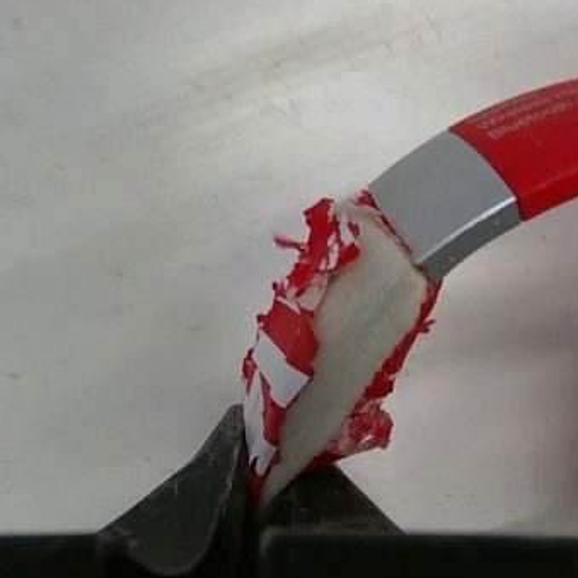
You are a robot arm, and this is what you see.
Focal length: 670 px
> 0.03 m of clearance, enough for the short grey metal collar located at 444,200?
Yes.
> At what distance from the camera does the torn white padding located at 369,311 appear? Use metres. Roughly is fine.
Close to 0.09 m.
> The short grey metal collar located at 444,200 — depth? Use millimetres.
Close to 85 mm.
